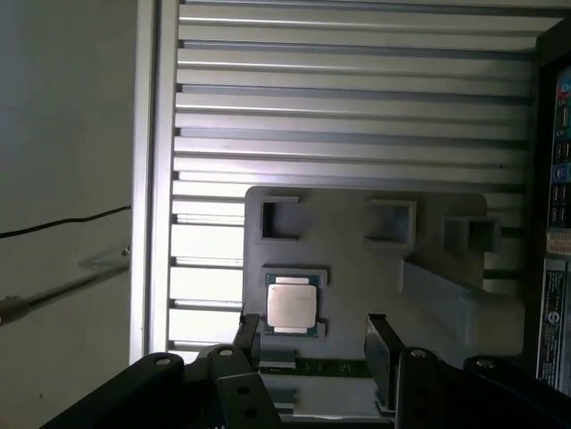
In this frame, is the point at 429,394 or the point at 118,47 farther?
the point at 118,47

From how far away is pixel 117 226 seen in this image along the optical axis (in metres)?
1.16

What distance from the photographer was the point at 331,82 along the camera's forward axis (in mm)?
318

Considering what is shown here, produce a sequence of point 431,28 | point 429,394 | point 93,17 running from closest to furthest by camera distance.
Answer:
point 429,394
point 431,28
point 93,17

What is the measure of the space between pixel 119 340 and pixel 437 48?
1.24m

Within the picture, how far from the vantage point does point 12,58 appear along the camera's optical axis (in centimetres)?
114.7

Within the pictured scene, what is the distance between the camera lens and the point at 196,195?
325 mm

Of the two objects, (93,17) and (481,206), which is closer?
(481,206)

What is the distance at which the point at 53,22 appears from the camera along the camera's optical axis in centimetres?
113.9

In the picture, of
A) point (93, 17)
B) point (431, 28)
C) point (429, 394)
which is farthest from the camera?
point (93, 17)

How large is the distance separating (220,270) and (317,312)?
3.76 inches

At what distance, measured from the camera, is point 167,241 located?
32.5 centimetres

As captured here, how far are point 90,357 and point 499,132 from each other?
133.0cm

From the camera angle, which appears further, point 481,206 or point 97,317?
point 97,317

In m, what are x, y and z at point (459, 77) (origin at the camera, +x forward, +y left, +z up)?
(0.316, -0.156, 0.128)

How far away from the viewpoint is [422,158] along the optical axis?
1.049 ft

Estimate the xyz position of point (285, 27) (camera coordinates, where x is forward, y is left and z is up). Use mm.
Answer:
(317, 1, 173)

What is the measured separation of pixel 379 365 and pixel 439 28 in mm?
309

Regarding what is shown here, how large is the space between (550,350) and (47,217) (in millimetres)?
1340

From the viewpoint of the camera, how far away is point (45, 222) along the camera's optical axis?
1.16 metres

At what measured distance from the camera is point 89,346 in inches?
46.27

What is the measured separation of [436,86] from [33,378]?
1.48 metres

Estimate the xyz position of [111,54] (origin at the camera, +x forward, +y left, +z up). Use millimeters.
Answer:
(1140, 570, 537)
